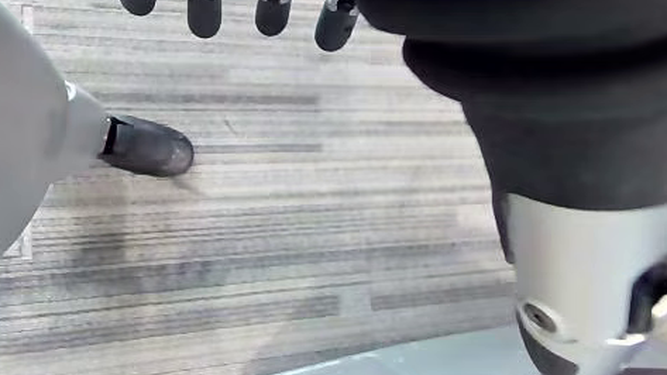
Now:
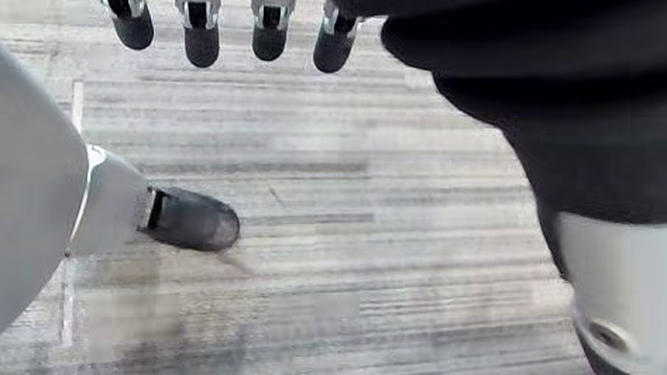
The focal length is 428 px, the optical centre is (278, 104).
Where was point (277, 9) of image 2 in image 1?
moved
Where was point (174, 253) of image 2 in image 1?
[129, 177]
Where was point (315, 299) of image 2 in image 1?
[262, 219]
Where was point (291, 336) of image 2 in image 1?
[239, 251]
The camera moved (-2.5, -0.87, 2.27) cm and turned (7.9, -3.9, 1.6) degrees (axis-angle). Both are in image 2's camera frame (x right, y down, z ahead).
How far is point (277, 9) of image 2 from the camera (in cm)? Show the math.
In image 1: it moved, so can't triangulate
Depth by eye ≈ 18.6 cm
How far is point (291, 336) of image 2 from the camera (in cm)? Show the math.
In image 1: (239, 251)
Lens distortion: small
With the camera's turn undone = (239, 251) rotated by (-7.9, 3.9, -1.6) degrees = (272, 321)
Shift in x = 272 − 291 = -19 px
Pixels from centre = 272 − 278 = -6 px
Depth = (focal length × move right − pixels from centre × move ahead) / shift = (428 × (-2.5) − (-6) × 2.27) / (-19) = (-1070 − (-13.62)) / (-19) = -1056.38 / (-19) = 55.6 cm
